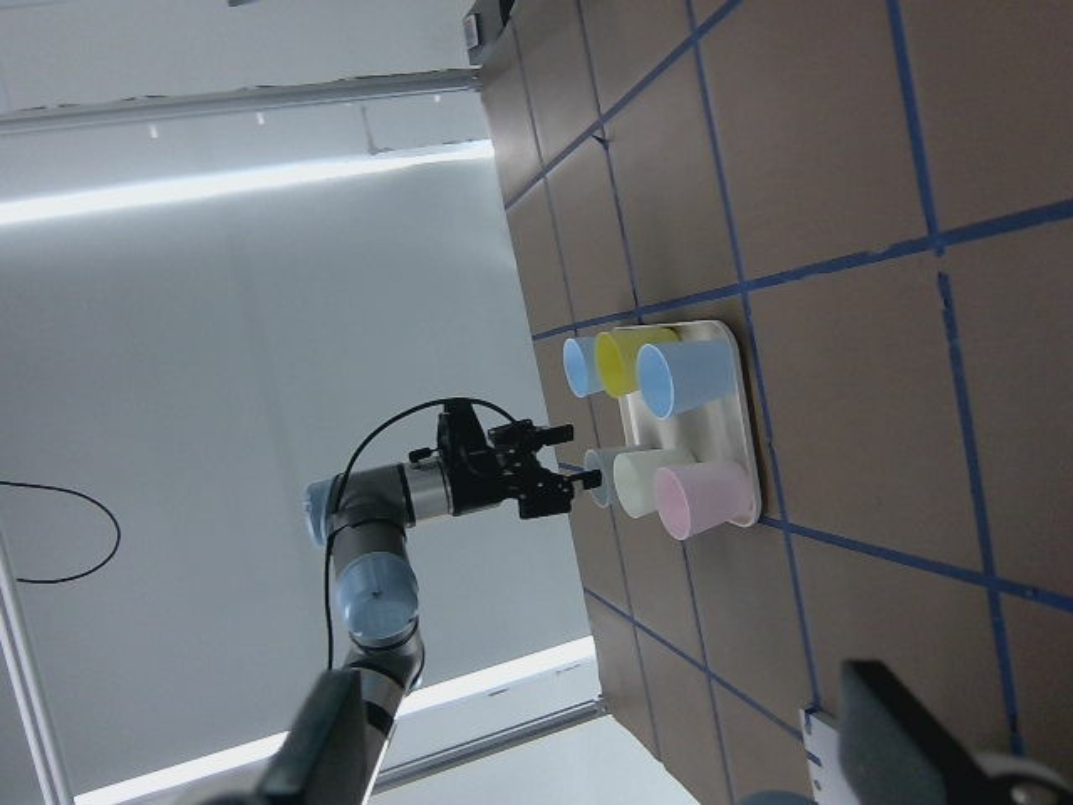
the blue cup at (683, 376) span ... 0.098 metres
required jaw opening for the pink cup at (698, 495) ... 0.066 metres
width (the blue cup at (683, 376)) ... 0.066 metres
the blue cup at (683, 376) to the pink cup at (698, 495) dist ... 0.122 metres
